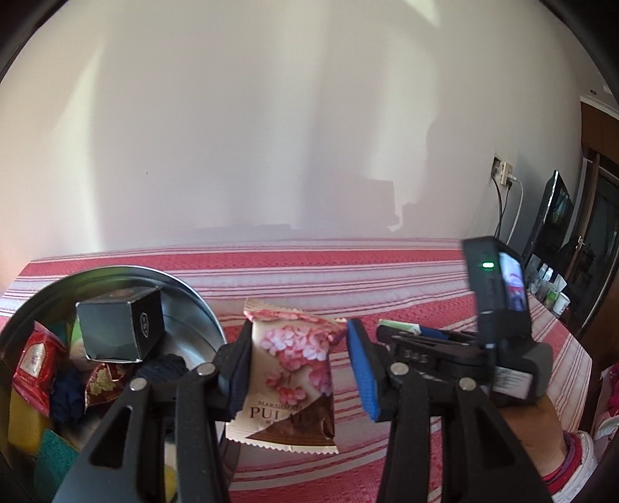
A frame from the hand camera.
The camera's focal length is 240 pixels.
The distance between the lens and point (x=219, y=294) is 0.301 metres.
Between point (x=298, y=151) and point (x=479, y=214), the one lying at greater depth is point (x=479, y=214).
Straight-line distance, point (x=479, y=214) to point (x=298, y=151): 0.653 metres.
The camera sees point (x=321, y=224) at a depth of 0.468 metres.
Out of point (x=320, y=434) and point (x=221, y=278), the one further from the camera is point (x=221, y=278).
